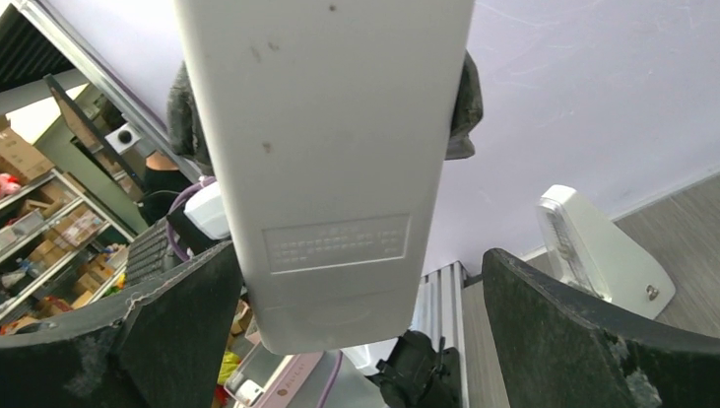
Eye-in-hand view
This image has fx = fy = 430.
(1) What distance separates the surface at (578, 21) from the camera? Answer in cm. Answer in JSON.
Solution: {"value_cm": 59.4}
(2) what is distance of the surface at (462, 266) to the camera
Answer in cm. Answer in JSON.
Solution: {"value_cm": 84.8}
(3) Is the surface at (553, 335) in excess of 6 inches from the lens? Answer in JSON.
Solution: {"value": false}
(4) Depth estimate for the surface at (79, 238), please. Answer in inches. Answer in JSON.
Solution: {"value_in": 147.1}
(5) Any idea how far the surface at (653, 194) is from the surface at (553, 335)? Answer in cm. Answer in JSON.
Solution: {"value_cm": 74.4}
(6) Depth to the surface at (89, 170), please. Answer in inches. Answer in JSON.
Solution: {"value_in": 161.8}
